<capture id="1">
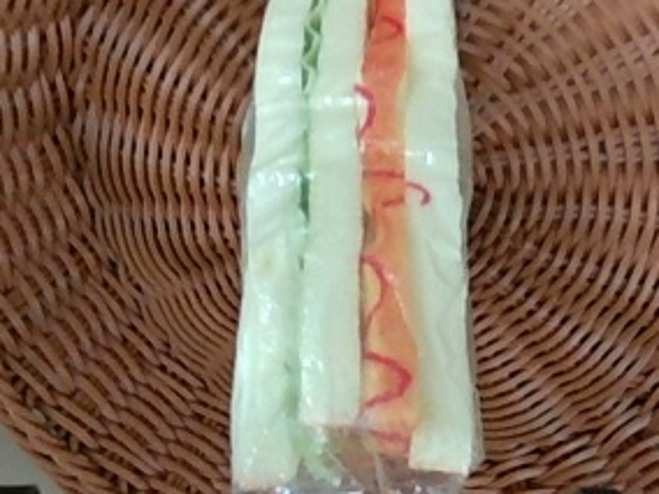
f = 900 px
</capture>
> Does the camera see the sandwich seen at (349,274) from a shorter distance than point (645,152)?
Yes
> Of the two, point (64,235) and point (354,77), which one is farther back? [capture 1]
Point (64,235)
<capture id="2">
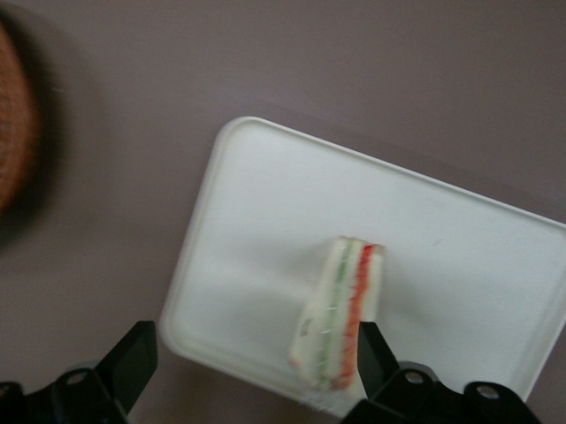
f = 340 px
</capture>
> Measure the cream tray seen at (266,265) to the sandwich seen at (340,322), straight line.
9.6 cm
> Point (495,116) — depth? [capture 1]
26.8 cm
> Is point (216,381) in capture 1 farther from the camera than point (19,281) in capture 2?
No
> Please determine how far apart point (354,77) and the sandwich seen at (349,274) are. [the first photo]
5.3 cm
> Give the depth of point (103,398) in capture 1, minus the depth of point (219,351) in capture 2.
-7.0 cm
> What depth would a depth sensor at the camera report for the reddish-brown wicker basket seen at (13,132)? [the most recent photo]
31.3 cm
